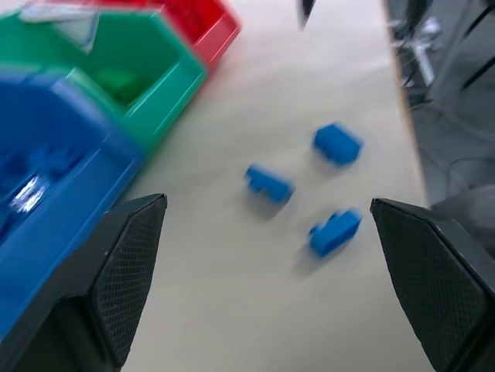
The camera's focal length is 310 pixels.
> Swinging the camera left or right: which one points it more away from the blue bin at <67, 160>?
Right.
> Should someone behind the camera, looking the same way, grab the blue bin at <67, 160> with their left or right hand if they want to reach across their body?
Right.
